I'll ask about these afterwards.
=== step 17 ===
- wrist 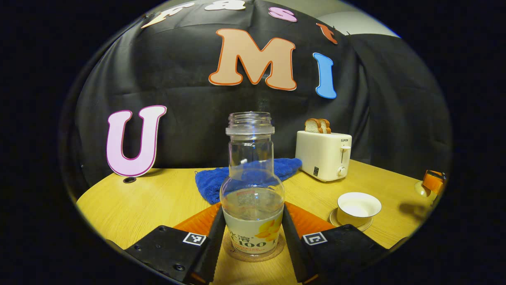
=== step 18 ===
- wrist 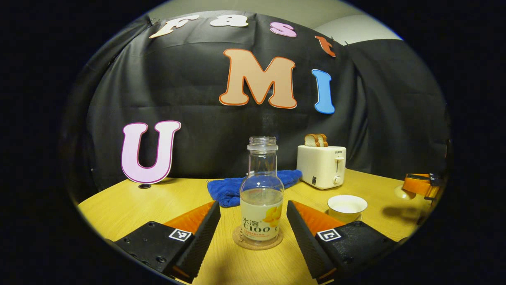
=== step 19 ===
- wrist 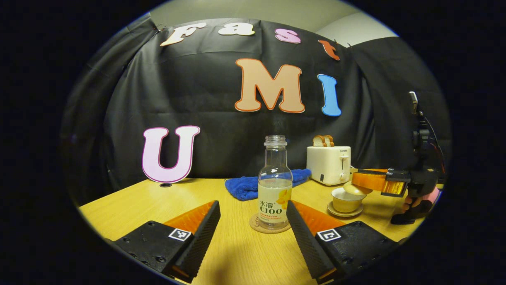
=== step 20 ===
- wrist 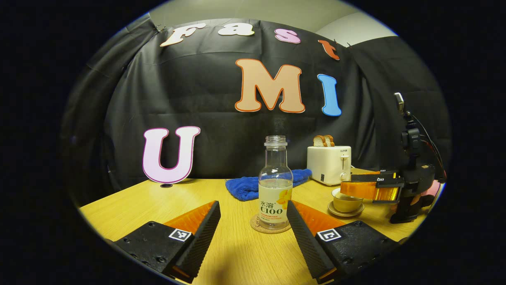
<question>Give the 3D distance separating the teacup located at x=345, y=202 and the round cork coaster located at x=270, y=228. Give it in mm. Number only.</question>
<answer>159</answer>
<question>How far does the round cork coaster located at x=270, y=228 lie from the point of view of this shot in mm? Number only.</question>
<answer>197</answer>
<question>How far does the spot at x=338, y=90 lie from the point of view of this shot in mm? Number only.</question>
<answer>680</answer>
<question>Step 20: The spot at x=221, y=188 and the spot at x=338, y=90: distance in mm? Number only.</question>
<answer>917</answer>
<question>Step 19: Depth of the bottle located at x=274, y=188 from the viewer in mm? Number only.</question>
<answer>191</answer>
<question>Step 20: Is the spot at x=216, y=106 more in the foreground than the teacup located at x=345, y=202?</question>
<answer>nope</answer>
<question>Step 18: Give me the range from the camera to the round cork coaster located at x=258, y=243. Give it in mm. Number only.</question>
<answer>148</answer>
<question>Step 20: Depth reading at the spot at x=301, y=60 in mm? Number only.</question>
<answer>631</answer>
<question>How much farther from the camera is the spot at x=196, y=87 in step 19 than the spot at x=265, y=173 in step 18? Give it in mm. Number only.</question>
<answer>388</answer>
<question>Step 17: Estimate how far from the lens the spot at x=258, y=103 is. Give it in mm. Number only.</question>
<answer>480</answer>
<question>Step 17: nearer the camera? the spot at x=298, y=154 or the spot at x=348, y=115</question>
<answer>spot at x=298, y=154</answer>
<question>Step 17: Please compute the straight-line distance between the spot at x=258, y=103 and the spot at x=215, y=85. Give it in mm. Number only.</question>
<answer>178</answer>
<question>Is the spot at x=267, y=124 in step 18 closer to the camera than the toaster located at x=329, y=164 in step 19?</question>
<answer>nope</answer>
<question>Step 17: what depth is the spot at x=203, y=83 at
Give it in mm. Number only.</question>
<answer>407</answer>
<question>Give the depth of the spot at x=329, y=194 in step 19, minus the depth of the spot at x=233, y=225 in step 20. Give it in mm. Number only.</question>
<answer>112</answer>
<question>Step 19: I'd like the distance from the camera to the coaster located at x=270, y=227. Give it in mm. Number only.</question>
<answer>196</answer>
